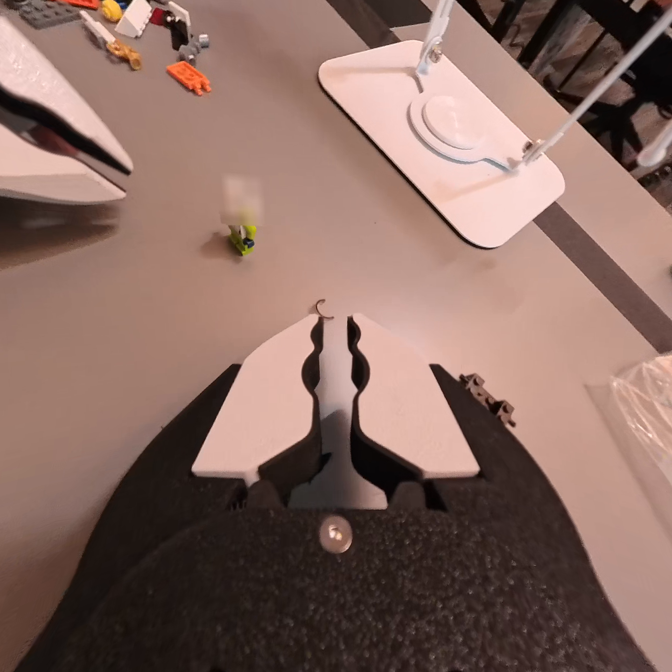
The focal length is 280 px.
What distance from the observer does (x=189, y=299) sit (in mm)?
160

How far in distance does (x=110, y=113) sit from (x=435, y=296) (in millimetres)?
251

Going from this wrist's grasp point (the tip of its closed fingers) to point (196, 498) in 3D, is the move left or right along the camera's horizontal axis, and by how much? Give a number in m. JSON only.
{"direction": "left", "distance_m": 0.029}

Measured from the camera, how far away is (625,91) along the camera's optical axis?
83.73 inches

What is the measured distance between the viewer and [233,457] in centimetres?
6.6

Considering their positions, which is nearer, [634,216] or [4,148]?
[4,148]

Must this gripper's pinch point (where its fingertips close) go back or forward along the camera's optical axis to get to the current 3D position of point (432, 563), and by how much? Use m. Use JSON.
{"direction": "back", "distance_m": 0.098}

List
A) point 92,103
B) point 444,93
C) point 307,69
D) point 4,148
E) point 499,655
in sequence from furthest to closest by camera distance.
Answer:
point 444,93 → point 307,69 → point 92,103 → point 4,148 → point 499,655

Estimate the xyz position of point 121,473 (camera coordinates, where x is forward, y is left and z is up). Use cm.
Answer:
(12.7, 9.7, -6.2)

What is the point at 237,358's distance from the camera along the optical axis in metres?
0.156

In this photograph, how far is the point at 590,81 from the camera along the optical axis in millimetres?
2048

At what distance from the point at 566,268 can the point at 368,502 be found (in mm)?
255

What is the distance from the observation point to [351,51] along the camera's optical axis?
0.274m

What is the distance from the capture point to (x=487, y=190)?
250 millimetres

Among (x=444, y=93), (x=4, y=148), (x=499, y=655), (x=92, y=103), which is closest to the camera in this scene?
(x=499, y=655)

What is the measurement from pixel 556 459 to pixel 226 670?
0.717 ft

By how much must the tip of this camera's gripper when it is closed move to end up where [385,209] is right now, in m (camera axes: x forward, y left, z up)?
(0.074, -0.039, 0.090)

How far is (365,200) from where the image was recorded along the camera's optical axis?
0.216 metres

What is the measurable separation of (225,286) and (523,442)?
8.30 inches

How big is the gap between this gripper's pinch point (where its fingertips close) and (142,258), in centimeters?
11.7

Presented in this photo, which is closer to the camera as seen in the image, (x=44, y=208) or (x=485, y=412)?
(x=485, y=412)

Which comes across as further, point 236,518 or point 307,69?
point 307,69

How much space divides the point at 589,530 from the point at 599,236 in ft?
0.849

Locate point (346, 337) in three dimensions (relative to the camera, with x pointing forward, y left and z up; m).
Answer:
(0.175, -0.006, -0.001)

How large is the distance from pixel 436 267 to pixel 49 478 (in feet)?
0.806

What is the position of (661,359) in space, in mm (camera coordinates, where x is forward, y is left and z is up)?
(222, -257, -19)

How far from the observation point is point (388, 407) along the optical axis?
3.11 inches
